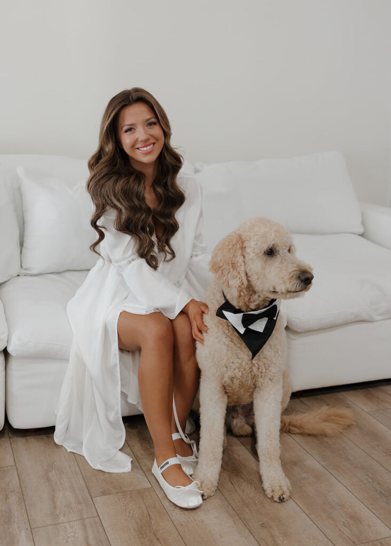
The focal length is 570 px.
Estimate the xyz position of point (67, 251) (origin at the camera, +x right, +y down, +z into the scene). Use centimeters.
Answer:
(-55, -9, 245)

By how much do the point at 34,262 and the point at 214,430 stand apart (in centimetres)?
114

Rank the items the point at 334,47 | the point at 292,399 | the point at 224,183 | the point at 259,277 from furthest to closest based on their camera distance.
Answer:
1. the point at 334,47
2. the point at 224,183
3. the point at 292,399
4. the point at 259,277

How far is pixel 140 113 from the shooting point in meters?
1.97

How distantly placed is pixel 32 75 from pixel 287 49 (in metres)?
1.47

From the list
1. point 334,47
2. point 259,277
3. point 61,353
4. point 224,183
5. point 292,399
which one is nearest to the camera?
point 259,277

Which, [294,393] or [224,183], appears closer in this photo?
[294,393]

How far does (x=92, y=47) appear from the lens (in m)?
2.89

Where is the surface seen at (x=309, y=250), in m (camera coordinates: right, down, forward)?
(0.55, -0.11, 2.74)

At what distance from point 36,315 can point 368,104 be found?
8.50 feet

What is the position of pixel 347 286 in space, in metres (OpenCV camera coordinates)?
(0.62, 0.06, 2.31)

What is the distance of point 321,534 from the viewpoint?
5.15 feet

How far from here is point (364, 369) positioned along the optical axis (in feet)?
7.79

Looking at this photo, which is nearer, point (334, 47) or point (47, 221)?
point (47, 221)

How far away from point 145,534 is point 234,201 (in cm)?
169

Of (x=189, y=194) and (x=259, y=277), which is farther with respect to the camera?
(x=189, y=194)

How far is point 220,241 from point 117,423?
76 cm

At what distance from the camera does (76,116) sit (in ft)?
9.64

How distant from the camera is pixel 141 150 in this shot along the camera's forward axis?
6.51ft

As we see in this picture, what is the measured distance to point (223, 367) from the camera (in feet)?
5.83

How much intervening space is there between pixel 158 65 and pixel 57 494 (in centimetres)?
223

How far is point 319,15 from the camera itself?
3.31m

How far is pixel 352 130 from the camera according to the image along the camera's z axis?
3.60m
